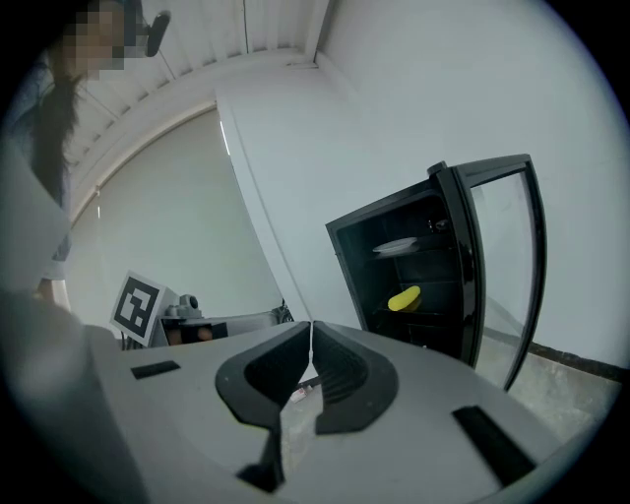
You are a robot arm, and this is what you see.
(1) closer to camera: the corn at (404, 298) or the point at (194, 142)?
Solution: The corn at (404, 298) is closest.
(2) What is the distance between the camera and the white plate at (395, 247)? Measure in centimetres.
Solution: That's 50.0 centimetres.
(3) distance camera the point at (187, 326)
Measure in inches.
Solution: Its depth is about 4.6 inches.
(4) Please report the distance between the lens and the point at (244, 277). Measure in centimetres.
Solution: Depth: 98.0 centimetres.
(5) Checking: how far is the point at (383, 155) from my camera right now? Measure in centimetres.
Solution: Looks like 87.2 centimetres.
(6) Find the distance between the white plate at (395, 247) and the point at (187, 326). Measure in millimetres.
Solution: About 577 millimetres apart.
